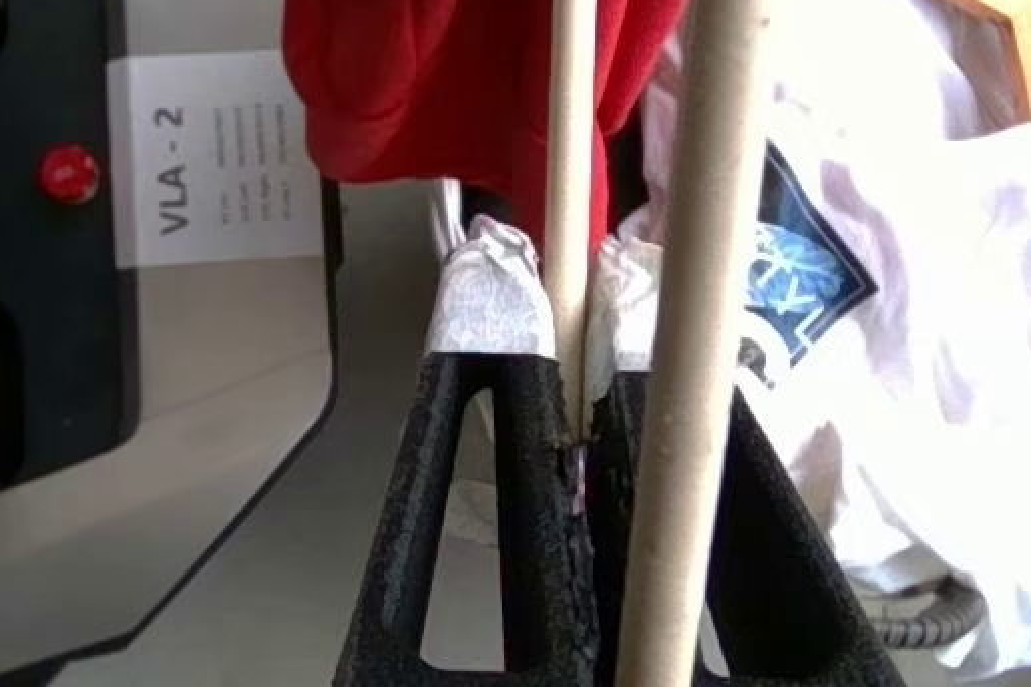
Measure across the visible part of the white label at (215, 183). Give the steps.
Real size ≈ 10.1 cm
Edges: (207, 55), (220, 261)
Apparent size = √((220 − 207)² + (261 − 55)²) = 206 px
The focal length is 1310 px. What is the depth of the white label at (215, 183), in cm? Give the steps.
Depth = focal length × real size / apparent size = 1310 × 10.1 / 206 = 64.2 cm
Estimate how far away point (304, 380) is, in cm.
63.4
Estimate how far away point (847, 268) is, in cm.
55.7
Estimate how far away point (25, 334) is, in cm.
62.3
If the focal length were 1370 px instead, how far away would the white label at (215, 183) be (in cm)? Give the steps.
Depth = focal length × real size / apparent size = 1370 × 10.1 / 206 = 67.2 cm
